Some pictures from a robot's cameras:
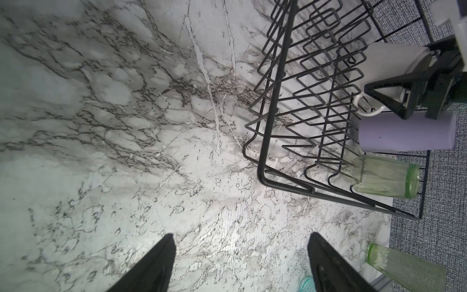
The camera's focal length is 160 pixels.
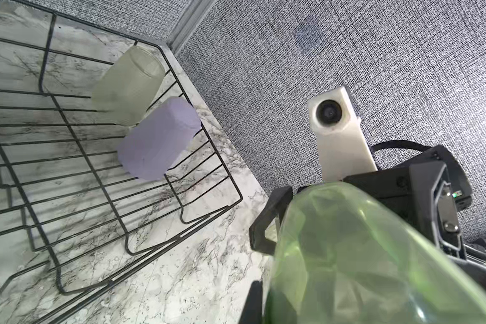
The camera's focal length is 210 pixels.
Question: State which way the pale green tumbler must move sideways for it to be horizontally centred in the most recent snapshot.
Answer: Right

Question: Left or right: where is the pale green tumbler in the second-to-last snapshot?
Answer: Right

